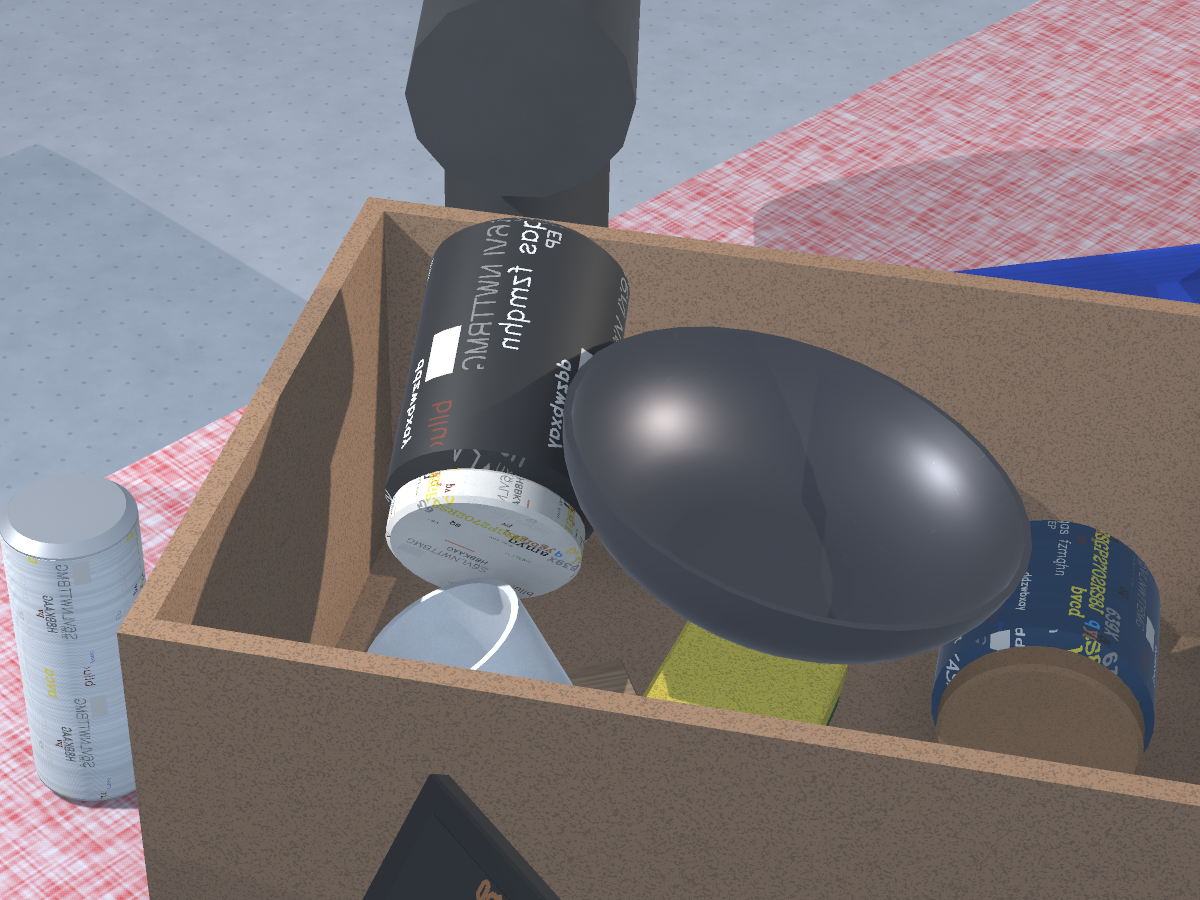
Operator: Looking at this photo, is the bowl at column 790, row 495 or the point at column 654, row 831 farther from where the picture was taken?
a. the bowl at column 790, row 495
b. the point at column 654, row 831
Robot: a.
Operator: Does the gap between the lens and the jar at column 499, row 405 exceed 200 centimeters?
a. No
b. Yes
Robot: a.
Operator: What distance separates the point at column 237, row 610 from the camera?
a. 95.2 centimeters
b. 146.4 centimeters
Robot: a.
Operator: How far off is the can at column 74, row 626 from whoever took this picture?
a. 96.7 centimeters
b. 24.4 centimeters
c. 12.2 centimeters
d. 48.5 centimeters
Robot: a.
Operator: Give me the range from the camera to the point at column 697, row 653.
a. 101.4 centimeters
b. 47.0 centimeters
Robot: a.
